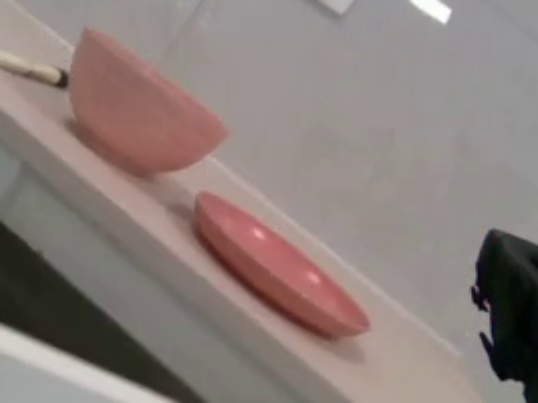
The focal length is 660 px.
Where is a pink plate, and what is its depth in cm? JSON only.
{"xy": [307, 307], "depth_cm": 43.1}
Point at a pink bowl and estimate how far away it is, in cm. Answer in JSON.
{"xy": [146, 125], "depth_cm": 48.5}
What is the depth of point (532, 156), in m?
0.86
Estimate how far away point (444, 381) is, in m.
0.67
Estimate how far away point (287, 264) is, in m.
0.57
